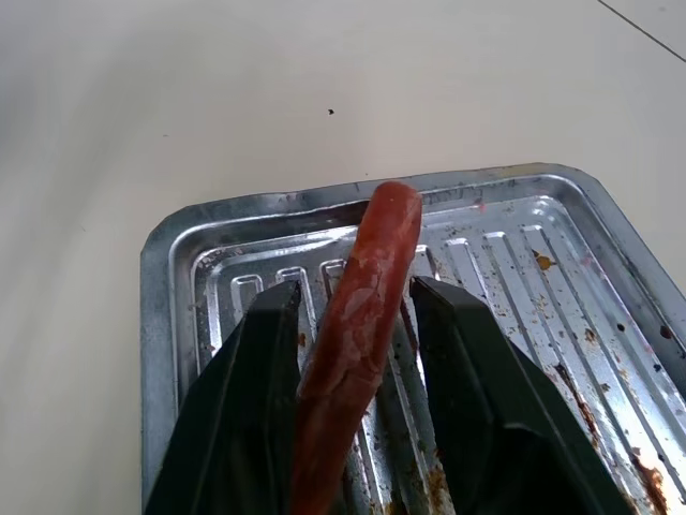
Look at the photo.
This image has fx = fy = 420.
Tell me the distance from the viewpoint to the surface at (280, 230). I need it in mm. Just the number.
122
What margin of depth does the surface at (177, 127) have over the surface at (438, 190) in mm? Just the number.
22
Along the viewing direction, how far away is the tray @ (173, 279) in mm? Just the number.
109
